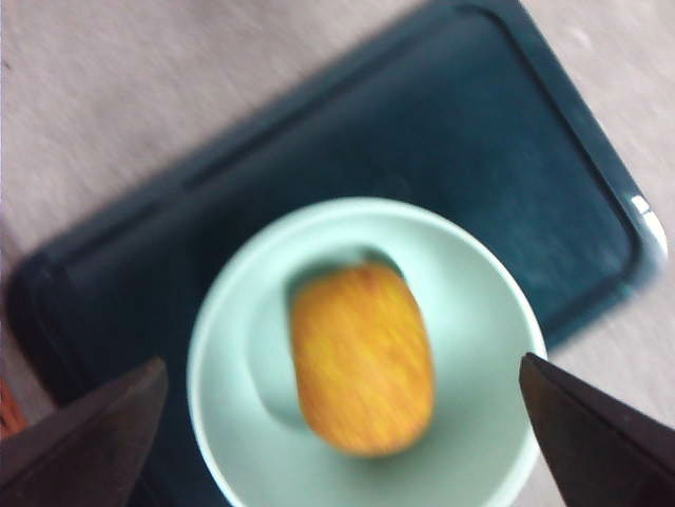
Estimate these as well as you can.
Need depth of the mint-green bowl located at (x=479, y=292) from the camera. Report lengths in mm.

roughly 184 mm

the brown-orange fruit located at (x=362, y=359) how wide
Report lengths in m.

roughly 0.054 m

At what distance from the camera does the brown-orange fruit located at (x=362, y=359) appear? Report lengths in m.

roughly 0.181 m

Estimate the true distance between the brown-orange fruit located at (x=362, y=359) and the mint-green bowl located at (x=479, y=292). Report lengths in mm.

roughly 52 mm

